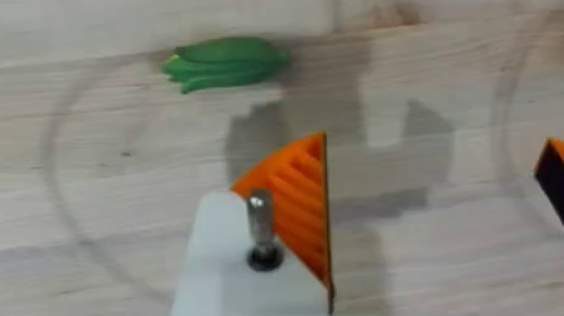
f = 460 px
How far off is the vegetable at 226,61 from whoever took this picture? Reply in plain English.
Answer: Measured from the camera, the vegetable at 226,61 is 36.5 cm away.
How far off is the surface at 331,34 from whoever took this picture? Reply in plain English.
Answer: Measured from the camera, the surface at 331,34 is 38.3 cm away.
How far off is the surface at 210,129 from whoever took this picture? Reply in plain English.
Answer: Measured from the camera, the surface at 210,129 is 38.3 cm away.
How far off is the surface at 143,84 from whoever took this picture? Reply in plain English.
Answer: Measured from the camera, the surface at 143,84 is 38.0 cm away.
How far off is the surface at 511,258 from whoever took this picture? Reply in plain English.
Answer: Measured from the camera, the surface at 511,258 is 39.8 cm away.
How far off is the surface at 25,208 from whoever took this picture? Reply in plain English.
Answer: Measured from the camera, the surface at 25,208 is 38.1 cm away.
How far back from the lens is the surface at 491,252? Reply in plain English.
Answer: The surface at 491,252 is at a depth of 39.7 cm.
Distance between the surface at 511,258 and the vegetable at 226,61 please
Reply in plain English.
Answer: The vector from the surface at 511,258 to the vegetable at 226,61 has a length of 30.2 cm.
